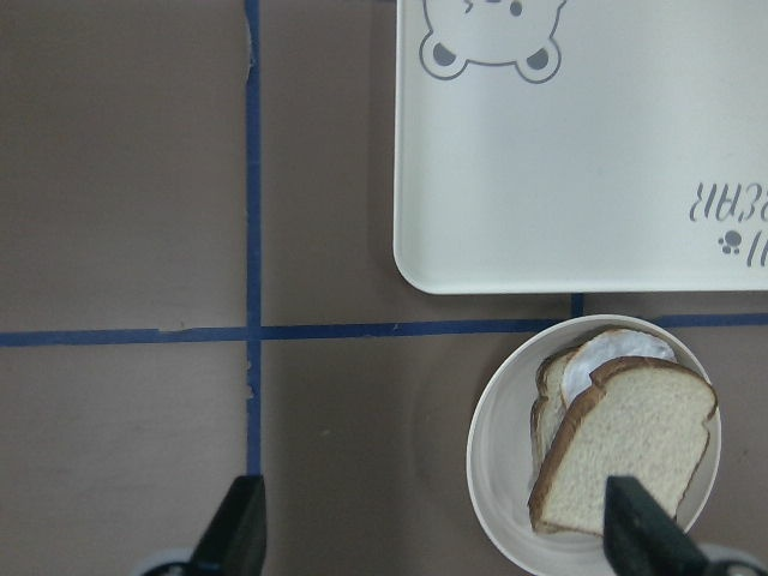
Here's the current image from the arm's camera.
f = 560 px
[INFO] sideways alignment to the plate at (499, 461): 7 cm right
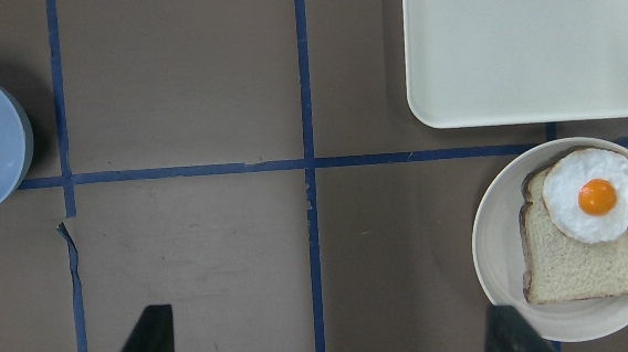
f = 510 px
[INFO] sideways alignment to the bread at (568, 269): 26 cm right
